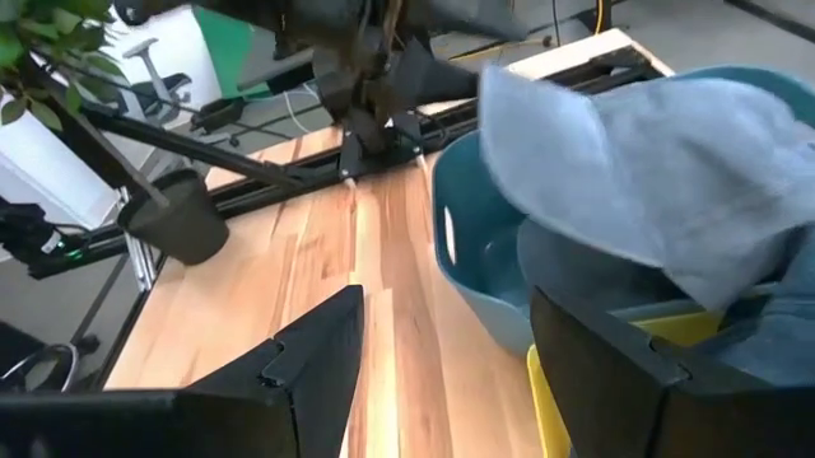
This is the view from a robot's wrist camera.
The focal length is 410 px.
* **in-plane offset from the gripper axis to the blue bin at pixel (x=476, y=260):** Right by 5.1 cm, down by 11.9 cm
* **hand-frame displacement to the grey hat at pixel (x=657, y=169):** Right by 12.9 cm, up by 0.5 cm, forward by 13.8 cm
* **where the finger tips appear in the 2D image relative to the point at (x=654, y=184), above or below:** Below
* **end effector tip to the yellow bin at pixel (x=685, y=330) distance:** 22.3 cm
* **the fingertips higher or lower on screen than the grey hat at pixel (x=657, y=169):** Lower
